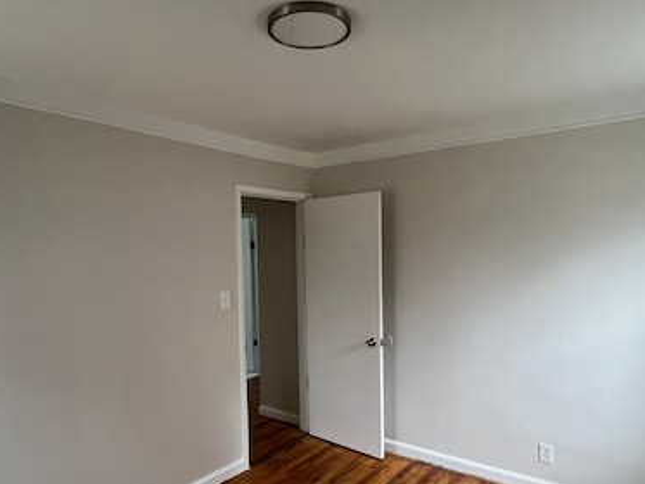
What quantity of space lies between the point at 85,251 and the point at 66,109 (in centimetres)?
67

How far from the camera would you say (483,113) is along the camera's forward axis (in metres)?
2.83

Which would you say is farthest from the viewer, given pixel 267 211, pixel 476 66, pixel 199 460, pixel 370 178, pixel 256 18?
pixel 267 211

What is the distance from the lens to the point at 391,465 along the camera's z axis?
3218 millimetres

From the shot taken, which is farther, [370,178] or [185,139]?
[370,178]

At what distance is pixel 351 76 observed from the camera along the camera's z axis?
2.21 m

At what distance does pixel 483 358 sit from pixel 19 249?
265 centimetres

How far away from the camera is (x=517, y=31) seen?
180cm

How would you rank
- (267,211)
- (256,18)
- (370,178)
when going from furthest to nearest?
(267,211)
(370,178)
(256,18)

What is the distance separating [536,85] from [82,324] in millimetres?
2522

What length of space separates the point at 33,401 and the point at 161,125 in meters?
1.58

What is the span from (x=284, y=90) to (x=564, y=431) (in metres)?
2.47

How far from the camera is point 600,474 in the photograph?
2.58 metres

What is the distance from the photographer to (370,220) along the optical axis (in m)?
3.37

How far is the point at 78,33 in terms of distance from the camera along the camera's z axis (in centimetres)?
176

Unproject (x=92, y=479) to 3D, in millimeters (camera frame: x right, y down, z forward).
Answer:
(-1184, 1228, 2319)

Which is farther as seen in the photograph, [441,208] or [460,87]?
[441,208]

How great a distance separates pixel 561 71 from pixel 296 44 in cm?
123

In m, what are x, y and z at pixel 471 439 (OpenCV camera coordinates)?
(1.00, 1.34, 3.05)

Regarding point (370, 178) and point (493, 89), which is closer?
point (493, 89)

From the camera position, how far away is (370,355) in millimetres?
3369

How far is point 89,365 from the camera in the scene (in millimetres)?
2344

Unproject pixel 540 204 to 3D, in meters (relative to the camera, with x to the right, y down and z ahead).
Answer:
(1.28, -0.20, 2.82)
